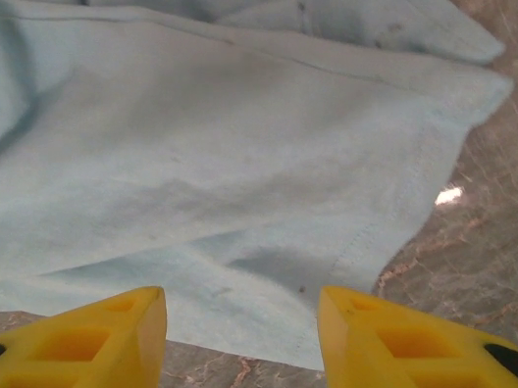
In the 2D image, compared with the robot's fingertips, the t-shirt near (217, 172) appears higher.
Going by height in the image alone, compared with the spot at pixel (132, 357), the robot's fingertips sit higher.
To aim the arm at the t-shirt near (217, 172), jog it 0.009 m to the left and 0.005 m up.
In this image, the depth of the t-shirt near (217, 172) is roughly 0.144 m.
